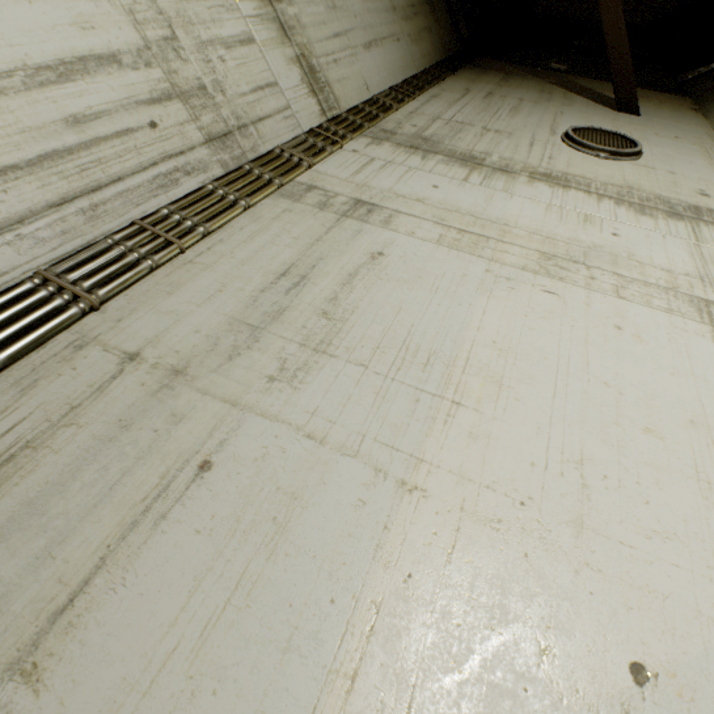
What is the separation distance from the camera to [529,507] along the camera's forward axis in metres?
1.44

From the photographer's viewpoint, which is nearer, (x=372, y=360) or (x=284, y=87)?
(x=372, y=360)

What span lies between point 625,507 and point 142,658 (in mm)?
1531

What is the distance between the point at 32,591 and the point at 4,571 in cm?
11

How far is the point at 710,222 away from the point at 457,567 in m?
3.61

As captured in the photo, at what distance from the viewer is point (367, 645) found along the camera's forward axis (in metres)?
1.15

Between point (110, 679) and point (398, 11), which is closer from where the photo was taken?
point (110, 679)

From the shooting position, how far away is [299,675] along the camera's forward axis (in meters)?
1.10

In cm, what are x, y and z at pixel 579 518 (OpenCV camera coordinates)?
(76, 54, 143)

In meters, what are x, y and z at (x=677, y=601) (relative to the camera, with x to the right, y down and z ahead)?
(0.97, 0.73, 1.27)

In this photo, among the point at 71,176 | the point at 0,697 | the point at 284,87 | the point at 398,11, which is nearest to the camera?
the point at 0,697

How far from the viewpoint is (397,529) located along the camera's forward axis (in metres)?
1.36

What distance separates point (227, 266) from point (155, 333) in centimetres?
58

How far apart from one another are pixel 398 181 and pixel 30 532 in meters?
3.00

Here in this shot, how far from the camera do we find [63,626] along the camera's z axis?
45.0 inches

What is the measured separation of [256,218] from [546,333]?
73.5 inches

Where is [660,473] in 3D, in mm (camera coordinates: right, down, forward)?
(1153, 437, 1567)

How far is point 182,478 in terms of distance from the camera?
1.43m

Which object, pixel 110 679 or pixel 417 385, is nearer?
pixel 110 679

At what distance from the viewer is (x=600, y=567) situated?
1.32 m

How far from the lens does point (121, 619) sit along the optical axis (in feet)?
3.81

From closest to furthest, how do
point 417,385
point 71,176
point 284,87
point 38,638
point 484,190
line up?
point 38,638 < point 417,385 < point 71,176 < point 484,190 < point 284,87

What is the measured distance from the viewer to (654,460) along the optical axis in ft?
5.27
